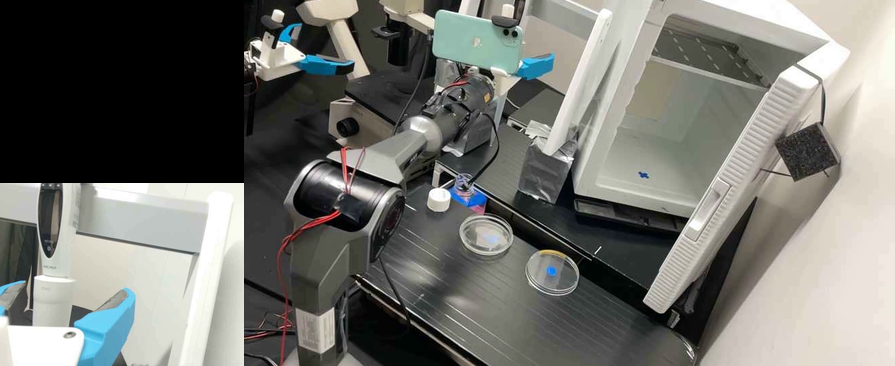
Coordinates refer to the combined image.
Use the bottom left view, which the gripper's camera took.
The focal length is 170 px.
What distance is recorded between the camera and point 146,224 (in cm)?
16.5

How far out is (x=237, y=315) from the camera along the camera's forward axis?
180 mm

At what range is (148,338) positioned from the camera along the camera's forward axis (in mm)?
315

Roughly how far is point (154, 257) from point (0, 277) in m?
1.116

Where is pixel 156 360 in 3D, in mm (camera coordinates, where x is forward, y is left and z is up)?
(280, -55, -144)

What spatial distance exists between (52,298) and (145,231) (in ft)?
0.351

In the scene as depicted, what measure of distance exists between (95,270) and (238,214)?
91.7 centimetres

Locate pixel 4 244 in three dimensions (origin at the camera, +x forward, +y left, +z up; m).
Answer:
(1.012, 0.715, 0.182)

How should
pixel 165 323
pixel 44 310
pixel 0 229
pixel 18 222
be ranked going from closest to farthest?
pixel 44 310 → pixel 18 222 → pixel 165 323 → pixel 0 229

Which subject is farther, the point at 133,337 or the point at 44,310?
the point at 133,337

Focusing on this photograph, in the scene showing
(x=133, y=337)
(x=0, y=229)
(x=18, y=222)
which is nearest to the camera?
(x=18, y=222)

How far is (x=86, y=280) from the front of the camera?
3.526 ft

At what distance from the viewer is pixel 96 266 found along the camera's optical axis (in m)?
1.047

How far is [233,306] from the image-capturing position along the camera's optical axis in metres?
0.184

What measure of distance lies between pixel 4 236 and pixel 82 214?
106.7 centimetres

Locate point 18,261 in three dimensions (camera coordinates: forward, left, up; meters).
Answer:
(1.088, 0.680, 0.082)

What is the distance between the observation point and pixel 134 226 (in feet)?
0.547

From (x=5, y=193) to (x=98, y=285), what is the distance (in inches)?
35.16

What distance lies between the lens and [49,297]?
0.147m

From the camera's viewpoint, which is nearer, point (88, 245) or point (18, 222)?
point (18, 222)

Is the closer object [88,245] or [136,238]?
[136,238]

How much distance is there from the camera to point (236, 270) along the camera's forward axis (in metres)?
0.186

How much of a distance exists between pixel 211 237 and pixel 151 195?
0.069m
